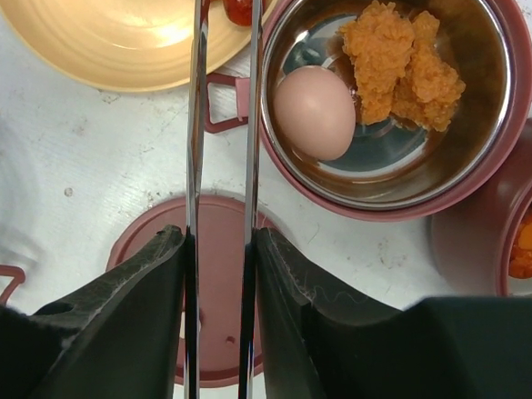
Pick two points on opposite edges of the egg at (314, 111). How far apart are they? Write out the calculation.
True size ≈ 5.4 cm
Edges: (314, 66), (314, 157)
Size in the image = 157 - 66 = 91 px
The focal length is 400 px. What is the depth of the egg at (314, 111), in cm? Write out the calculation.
Depth = focal length × true size / size in the image = 400 × 5.4 / 91 = 23.7 cm
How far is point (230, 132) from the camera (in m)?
0.28
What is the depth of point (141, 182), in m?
0.29
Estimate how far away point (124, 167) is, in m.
0.29
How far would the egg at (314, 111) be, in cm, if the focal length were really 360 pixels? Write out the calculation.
Depth = focal length × true size / size in the image = 360 × 5.4 / 91 = 21.4 cm
